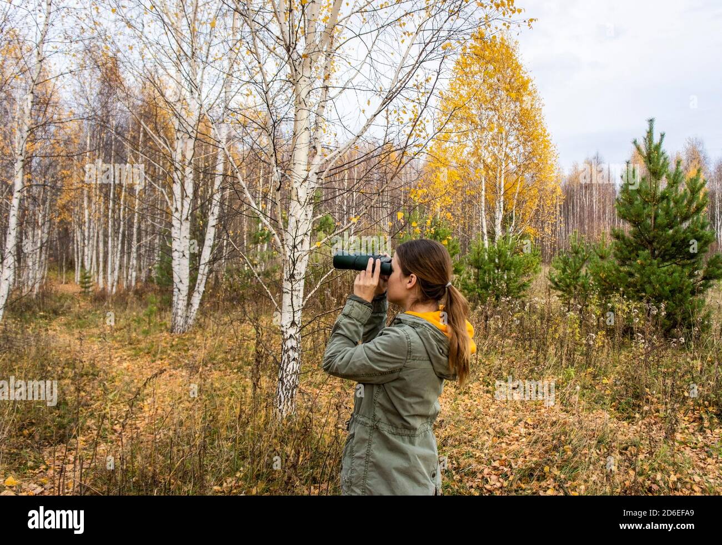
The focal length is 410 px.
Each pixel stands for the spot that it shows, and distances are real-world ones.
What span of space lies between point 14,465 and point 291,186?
332cm

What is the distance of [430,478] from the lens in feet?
4.96

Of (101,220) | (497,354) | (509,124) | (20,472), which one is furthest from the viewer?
(101,220)

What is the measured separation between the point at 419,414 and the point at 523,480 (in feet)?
8.93

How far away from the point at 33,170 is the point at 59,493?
12.8 m

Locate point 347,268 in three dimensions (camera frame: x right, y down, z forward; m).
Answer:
(-0.06, -0.02, 1.81)

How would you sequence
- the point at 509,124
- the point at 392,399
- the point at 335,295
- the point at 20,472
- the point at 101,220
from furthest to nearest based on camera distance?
1. the point at 101,220
2. the point at 509,124
3. the point at 335,295
4. the point at 20,472
5. the point at 392,399

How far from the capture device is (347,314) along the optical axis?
1554 mm

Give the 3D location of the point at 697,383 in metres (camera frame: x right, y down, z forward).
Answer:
(4.29, 1.41, 5.27)

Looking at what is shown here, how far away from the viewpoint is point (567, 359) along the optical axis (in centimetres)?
618

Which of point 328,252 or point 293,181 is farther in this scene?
point 328,252

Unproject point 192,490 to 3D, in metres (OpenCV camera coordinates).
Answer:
(-1.19, 1.55, 2.94)

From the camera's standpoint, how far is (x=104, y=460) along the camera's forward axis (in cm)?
334

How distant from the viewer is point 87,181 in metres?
14.9

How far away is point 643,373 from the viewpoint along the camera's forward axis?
17.0 ft

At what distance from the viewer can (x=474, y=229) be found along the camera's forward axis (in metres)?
23.0

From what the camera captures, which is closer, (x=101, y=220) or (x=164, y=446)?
(x=164, y=446)

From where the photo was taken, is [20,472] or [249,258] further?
[249,258]

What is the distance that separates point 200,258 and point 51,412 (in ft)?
17.4

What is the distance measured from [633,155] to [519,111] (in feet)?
91.3

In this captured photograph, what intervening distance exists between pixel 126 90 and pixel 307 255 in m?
6.92

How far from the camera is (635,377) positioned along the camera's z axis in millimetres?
5293

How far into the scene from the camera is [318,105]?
3.69m
